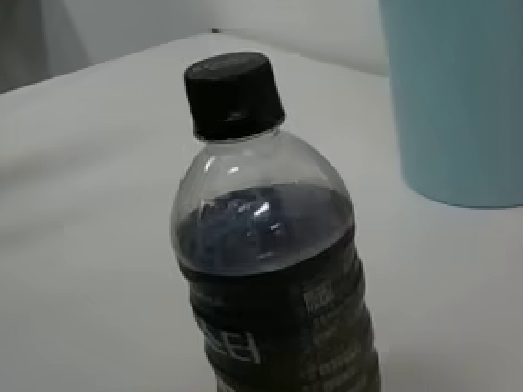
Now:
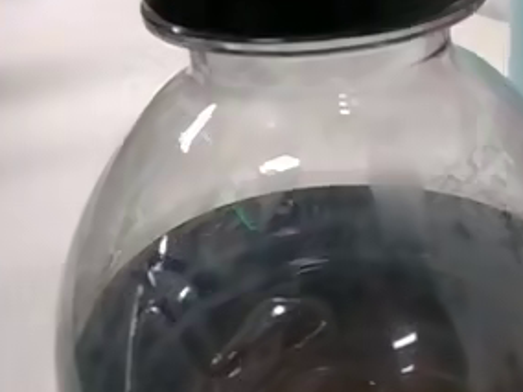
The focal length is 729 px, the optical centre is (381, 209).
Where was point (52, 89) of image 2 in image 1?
[81, 164]
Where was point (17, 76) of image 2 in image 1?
[52, 157]
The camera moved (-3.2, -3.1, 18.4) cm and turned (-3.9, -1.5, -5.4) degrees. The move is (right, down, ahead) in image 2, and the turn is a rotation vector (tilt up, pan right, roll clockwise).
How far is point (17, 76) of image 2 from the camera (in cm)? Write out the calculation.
Match in image 1: (52, 157)
Lens distortion: small
With the camera's turn undone = (52, 157) rotated by (3.9, 1.5, 5.4) degrees = (81, 78)
Parallax in x = 81 - 17 = 64 px
Pixels from centre = 81 - 381 = -300 px
Depth = (focal length * move right - pixels from centre * move ahead) / parallax = (729 * (-3.2) - (-300) * 18.4) / 64 = (-2332.8 - (-5520)) / 64 = 3187.2 / 64 = 49.8 cm
